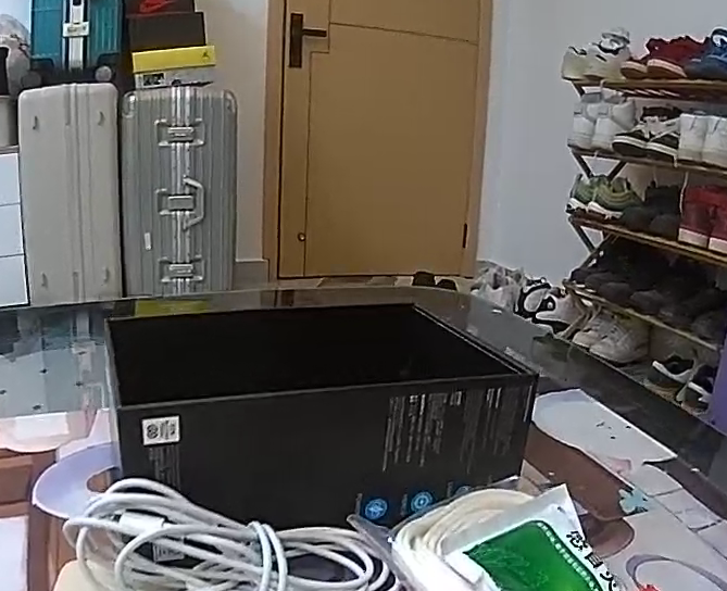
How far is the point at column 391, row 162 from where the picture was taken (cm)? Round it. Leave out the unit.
270
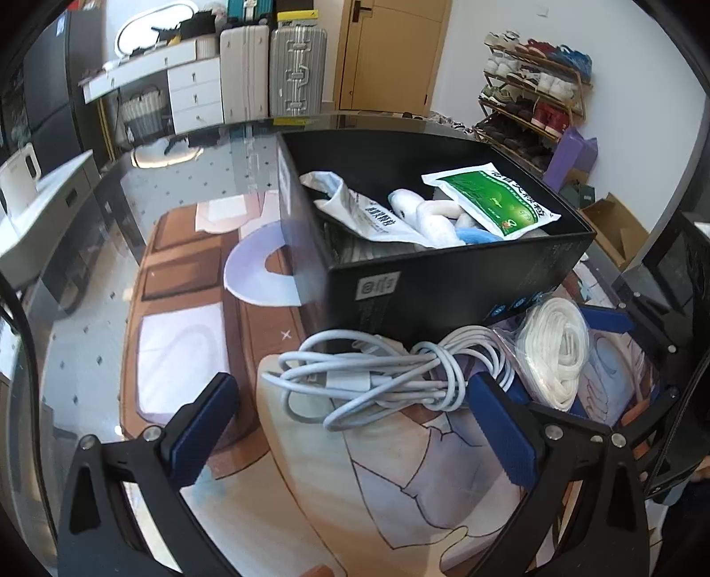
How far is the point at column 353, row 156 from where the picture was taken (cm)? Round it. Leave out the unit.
16
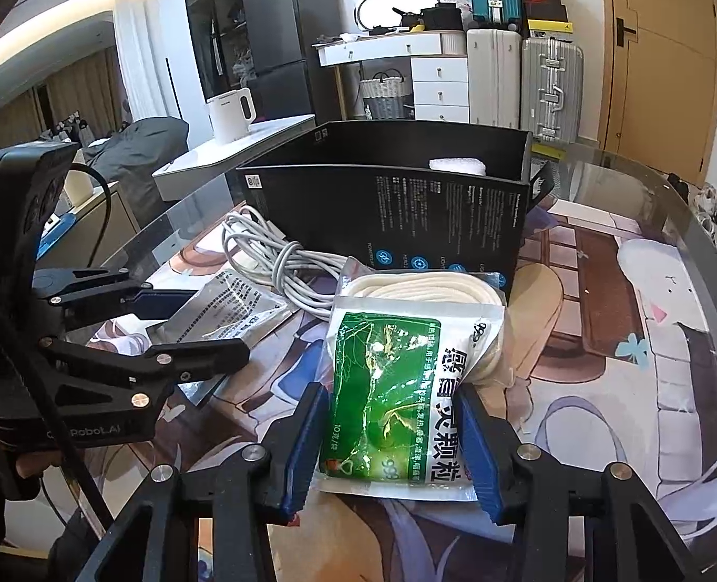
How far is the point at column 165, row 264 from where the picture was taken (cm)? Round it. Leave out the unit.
27
